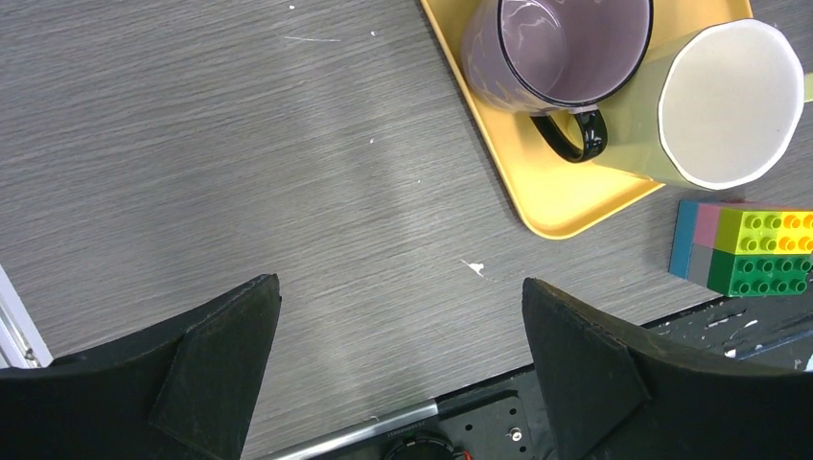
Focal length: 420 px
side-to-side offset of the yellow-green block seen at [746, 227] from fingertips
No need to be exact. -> right: 24cm
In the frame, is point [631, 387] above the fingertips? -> no
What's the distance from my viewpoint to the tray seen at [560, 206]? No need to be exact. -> roughly 33cm
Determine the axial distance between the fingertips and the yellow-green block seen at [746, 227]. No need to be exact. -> roughly 11cm
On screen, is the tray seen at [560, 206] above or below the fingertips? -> above
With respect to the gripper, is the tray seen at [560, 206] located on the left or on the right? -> right
